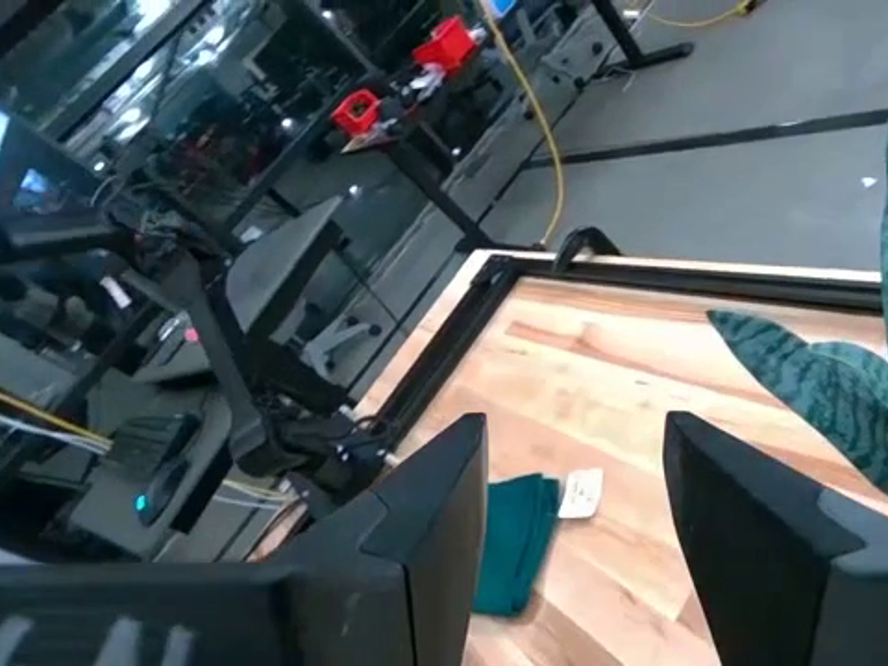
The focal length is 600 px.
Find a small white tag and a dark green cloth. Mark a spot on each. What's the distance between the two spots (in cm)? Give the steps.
Small white tag: at (583, 481), depth ≈ 55.3 cm
Dark green cloth: at (522, 498), depth ≈ 56.6 cm
Gap across the image ≈ 5.9 cm
Depth gap = 56.6 - 55.3 = 1.3 cm
Distance = sqrt(gap across the image^2 + depth gap^2) = sqrt(5.9^2 + 1.3^2) = 6.0 cm
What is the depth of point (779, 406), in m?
0.473
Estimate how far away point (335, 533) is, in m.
0.064
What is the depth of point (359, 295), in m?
3.723
